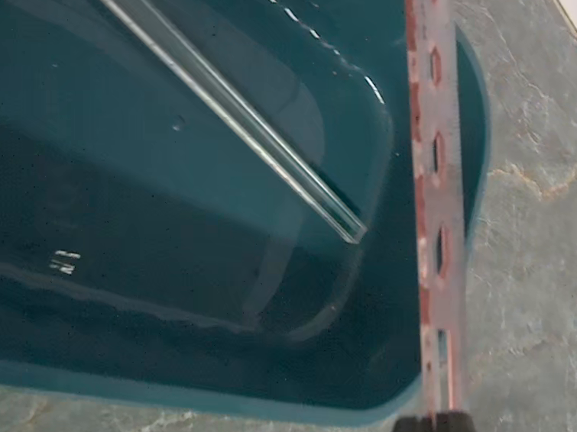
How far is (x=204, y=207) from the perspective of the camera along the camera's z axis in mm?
227

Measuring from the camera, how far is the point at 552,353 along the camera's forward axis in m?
0.415

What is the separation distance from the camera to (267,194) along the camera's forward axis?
24.2 cm

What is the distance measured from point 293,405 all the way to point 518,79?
293 mm

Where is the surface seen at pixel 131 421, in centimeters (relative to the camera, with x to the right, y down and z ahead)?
(-5.5, 7.0, 22.3)

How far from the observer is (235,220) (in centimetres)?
23.5

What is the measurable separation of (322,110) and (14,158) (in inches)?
4.88

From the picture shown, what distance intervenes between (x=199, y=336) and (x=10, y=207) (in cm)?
7.8

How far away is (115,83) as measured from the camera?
8.04 inches

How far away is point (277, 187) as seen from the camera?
0.801ft

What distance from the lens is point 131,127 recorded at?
209 millimetres

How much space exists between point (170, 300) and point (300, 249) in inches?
2.42

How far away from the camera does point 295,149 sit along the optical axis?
24.6cm

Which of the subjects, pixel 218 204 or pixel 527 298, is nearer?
pixel 218 204

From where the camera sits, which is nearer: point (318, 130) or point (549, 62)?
point (318, 130)

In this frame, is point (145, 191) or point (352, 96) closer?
point (145, 191)

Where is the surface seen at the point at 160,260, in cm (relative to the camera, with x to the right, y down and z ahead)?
(-4.6, 1.5, 21.8)

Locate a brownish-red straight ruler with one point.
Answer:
(429, 98)
